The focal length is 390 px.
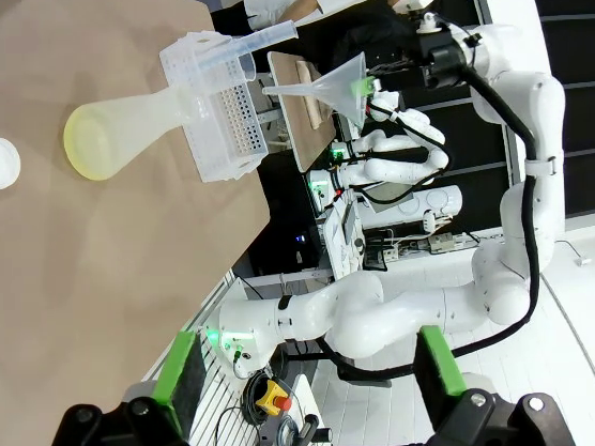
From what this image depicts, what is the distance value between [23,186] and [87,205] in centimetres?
10.0

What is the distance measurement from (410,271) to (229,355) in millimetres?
4098

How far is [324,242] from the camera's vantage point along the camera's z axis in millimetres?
1977

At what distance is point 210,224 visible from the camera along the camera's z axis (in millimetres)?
727

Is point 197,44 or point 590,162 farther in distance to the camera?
point 590,162

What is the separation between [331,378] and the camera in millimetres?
3385

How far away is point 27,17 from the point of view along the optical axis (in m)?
0.349

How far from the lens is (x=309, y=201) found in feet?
6.494

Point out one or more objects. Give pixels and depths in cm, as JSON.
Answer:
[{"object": "flask", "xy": [146, 117], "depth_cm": 57.5}]

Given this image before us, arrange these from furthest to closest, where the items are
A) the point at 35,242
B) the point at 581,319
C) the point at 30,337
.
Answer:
the point at 581,319 → the point at 35,242 → the point at 30,337

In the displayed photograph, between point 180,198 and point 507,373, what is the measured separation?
3155mm

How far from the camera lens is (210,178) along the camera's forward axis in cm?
71.6

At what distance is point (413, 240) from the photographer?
4.882 meters

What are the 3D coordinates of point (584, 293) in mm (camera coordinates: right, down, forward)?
(3017, 730, 3228)

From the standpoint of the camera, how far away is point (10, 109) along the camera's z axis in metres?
0.332

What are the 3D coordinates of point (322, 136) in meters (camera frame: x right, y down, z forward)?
(0.154, -0.538, 2.358)

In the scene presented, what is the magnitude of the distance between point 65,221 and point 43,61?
0.206 metres
